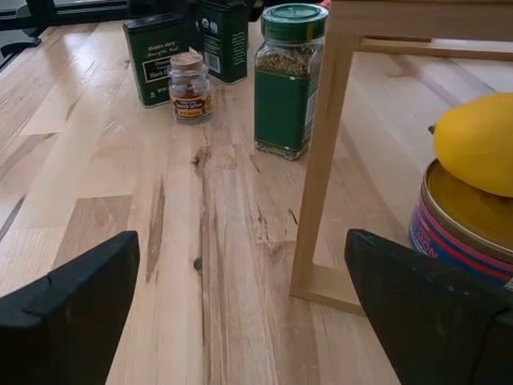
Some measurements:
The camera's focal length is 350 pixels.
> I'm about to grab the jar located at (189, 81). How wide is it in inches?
~1.5 inches
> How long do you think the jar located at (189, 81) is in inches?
~2.5 inches
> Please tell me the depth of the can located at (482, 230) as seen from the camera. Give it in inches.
~6.5 inches
